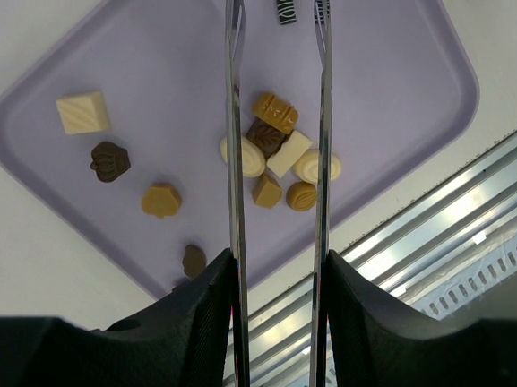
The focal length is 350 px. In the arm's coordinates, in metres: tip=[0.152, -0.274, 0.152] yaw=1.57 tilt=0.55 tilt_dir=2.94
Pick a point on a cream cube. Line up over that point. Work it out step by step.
Cream cube: at (83, 111)
Where the gripper would land: (260, 189)
Error right in the picture ≈ -0.115 m
Error up in the picture ≈ 0.056 m
Picture right, in the arm's axes = (cos(yaw), sin(yaw)) = (cos(1.57), sin(1.57)) = (0.001, 1.000)
Picture up, in the arm's axes = (-sin(yaw), cos(yaw)) = (-1.000, 0.001)
Move = error right × picture right + error up × picture up = -0.115 × (0.001, 1.000) + 0.056 × (-1.000, 0.001) = (-0.056, -0.115) m
New position = tip + move = (0.152, -0.274) + (-0.056, -0.115) = (0.096, -0.389) m
Distance to move = √((-0.056)² + (-0.115)²) = 0.128 m
Already lined up (within 0.02 m)? 0.128 ≥ 0.02, so no
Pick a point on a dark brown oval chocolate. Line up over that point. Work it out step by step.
Dark brown oval chocolate: at (111, 161)
Where the gripper would land: (260, 189)
Error right in the picture ≈ -0.103 m
Error up in the picture ≈ 0.022 m
Picture right, in the arm's axes = (cos(yaw), sin(yaw)) = (cos(1.57), sin(1.57)) = (0.001, 1.000)
Picture up, in the arm's axes = (-sin(yaw), cos(yaw)) = (-1.000, 0.001)
Move = error right × picture right + error up × picture up = -0.103 × (0.001, 1.000) + 0.022 × (-1.000, 0.001) = (-0.022, -0.103) m
New position = tip + move = (0.152, -0.274) + (-0.022, -0.103) = (0.130, -0.377) m
Distance to move = √((-0.022)² + (-0.103)²) = 0.105 m
Already lined up (within 0.02 m)? 0.105 ≥ 0.02, so no
